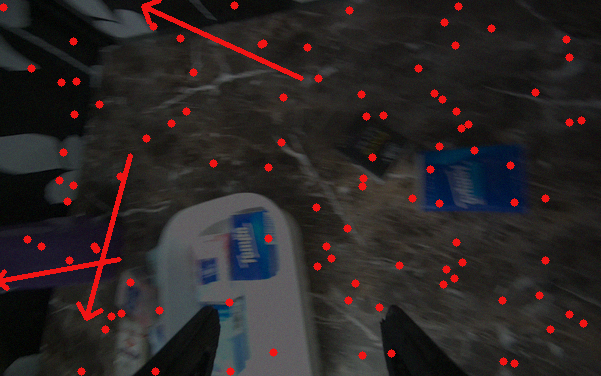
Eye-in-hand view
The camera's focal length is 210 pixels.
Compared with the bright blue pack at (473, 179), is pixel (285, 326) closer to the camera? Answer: No.
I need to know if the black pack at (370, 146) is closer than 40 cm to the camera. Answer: Yes.
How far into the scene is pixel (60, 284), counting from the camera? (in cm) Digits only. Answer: 31.3
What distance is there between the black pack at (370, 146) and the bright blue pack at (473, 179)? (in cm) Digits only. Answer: 9.0
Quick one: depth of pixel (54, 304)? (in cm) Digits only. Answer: 42.4
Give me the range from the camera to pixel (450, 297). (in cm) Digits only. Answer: 19.8
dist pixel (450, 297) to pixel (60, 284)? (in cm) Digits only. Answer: 51.2
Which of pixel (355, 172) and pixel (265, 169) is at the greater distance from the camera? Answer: pixel (265, 169)
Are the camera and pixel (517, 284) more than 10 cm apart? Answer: Yes.
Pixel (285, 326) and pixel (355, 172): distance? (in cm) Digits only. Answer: 18.7
